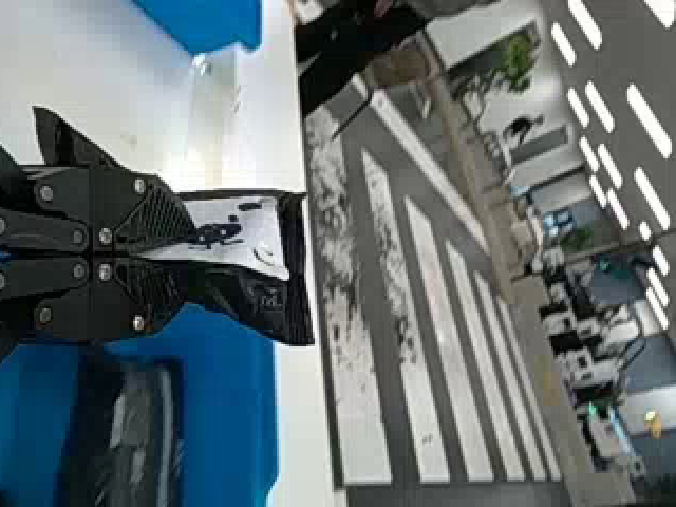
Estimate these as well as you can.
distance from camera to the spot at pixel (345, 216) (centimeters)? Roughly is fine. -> About 269 centimeters from the camera.
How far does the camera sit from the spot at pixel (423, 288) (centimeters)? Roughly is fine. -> 345 centimeters, roughly.
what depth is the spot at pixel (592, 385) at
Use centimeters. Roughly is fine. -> About 665 centimeters from the camera.
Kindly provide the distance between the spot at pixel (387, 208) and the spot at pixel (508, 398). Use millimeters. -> approx 2336 millimeters
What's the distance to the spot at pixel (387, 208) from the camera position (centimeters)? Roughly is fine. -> 343 centimeters, roughly.
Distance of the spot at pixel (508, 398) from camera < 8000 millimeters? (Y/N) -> Y.
